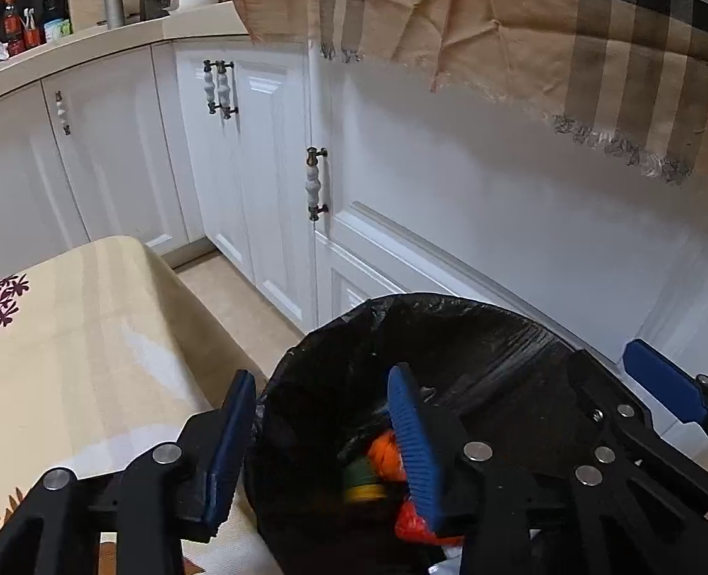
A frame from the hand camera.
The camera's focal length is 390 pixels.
1. please estimate depth for the surface at (140,157)
a: 2459 millimetres b: 4135 millimetres c: 870 millimetres d: 1462 millimetres
c
2. Next, the distance between the surface at (140,157) and the surface at (182,321).
a: 1649 millimetres b: 807 millimetres
b
3. Can you tell me which is farther away, the surface at (68,403) or the surface at (436,41)?
a: the surface at (436,41) b: the surface at (68,403)
a
4. If I drew a straight line from the surface at (436,41) to the surface at (487,10), how long would it be?
a: 25 millimetres b: 50 millimetres
b
